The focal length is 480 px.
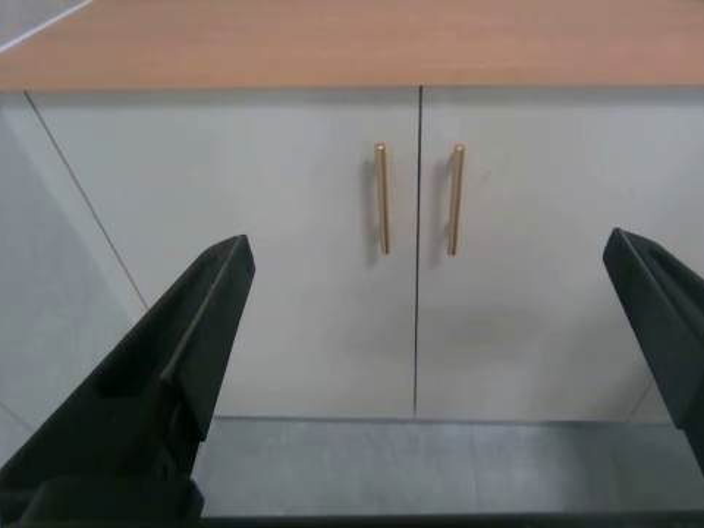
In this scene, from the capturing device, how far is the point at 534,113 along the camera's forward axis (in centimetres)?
44.5

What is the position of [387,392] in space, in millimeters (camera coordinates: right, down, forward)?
(63, 224, 827)

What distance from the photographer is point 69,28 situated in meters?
0.58

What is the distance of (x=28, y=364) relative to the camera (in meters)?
0.56

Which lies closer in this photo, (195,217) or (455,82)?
(455,82)

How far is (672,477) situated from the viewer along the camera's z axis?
2.768ft

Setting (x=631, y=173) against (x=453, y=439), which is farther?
(x=453, y=439)

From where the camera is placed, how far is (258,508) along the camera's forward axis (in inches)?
34.72

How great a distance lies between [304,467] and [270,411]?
0.471 ft

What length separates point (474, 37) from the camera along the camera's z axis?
1.595 ft

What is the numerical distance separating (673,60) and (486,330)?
1.336ft

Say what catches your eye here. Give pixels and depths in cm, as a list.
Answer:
- cabinet doors (417,251): 58.8 cm

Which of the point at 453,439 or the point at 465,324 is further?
the point at 453,439

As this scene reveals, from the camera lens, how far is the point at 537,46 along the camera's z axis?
458mm

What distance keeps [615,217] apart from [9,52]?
0.67 metres

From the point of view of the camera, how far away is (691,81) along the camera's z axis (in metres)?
0.40

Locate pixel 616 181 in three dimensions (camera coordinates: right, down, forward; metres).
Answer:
(0.284, -0.089, 0.487)

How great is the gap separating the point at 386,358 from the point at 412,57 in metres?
0.46
